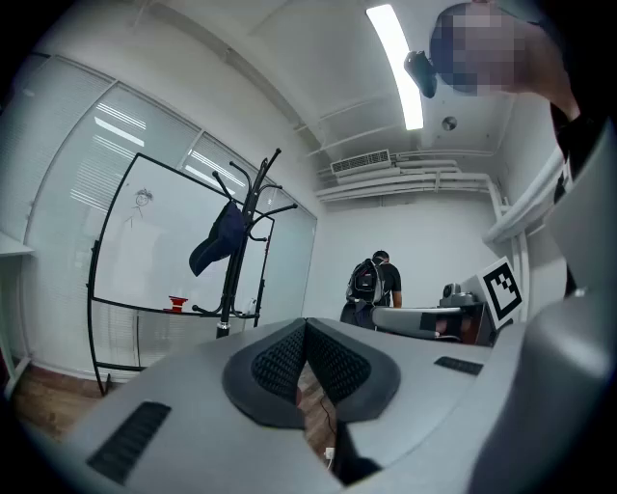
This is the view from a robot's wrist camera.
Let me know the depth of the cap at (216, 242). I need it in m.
0.41
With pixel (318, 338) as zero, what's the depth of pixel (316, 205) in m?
2.57
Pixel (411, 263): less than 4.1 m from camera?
Yes
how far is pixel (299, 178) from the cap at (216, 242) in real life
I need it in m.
2.18
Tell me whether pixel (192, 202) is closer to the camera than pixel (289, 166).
Yes
